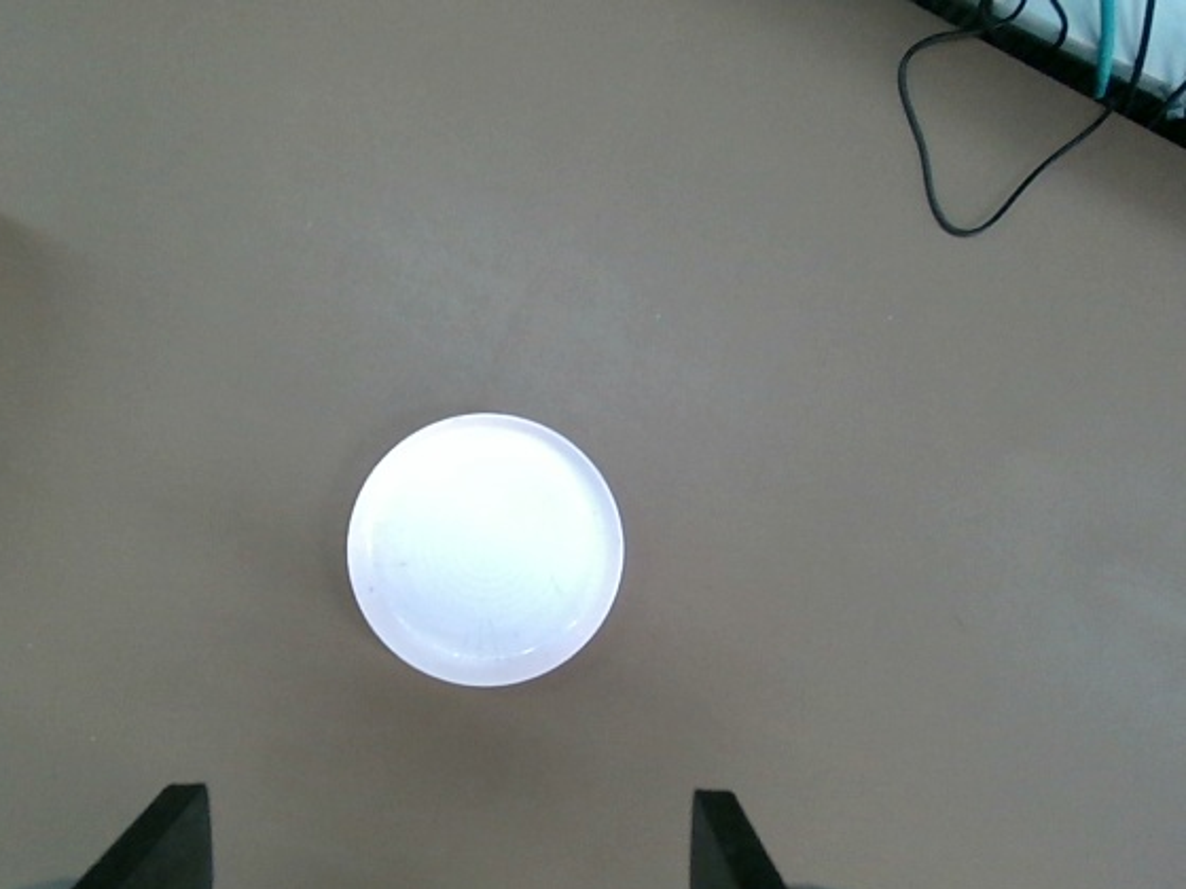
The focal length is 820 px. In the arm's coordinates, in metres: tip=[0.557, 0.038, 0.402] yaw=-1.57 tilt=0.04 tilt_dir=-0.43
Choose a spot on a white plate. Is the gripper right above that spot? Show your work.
White plate: pixel (488, 549)
Spot straight below the gripper: (483, 549)
Error right in the picture ≈ 0.003 m
Error up in the picture ≈ 0.000 m
Picture right, in the arm's axes = (cos(yaw), sin(yaw)) = (cos(-1.57), sin(-1.57)) = (0.001, -1.000)
Picture up, in the arm's axes = (-sin(yaw), cos(yaw)) = (1.000, 0.001)
Move = error right × picture right + error up × picture up = 0.003 × (0.001, -1.000) + 0.000 × (1.000, 0.001) = (0.000, -0.003) m
Goal = tip + move = (0.557, 0.038) + (0.000, -0.003) = (0.557, 0.035) m
Distance to move = √(0.000² + (-0.003)²) = 0.003 m
Lined up (within 0.02 m)? 0.003 < 0.02, so yes
